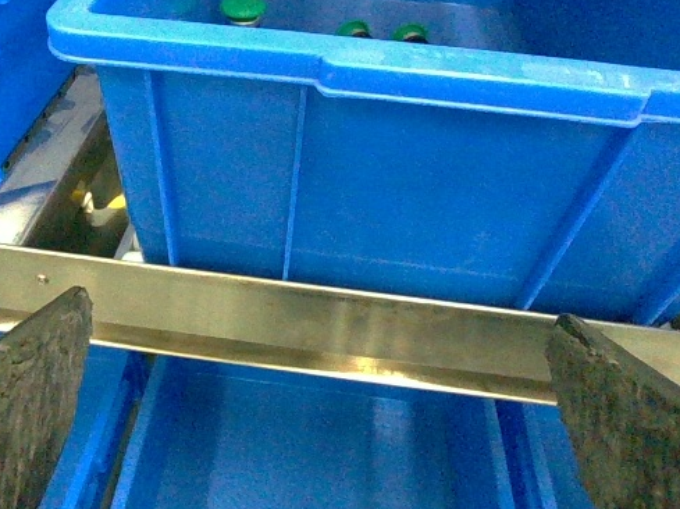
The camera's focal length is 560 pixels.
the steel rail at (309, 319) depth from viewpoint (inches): 11.8
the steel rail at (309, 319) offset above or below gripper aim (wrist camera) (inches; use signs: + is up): -5.5
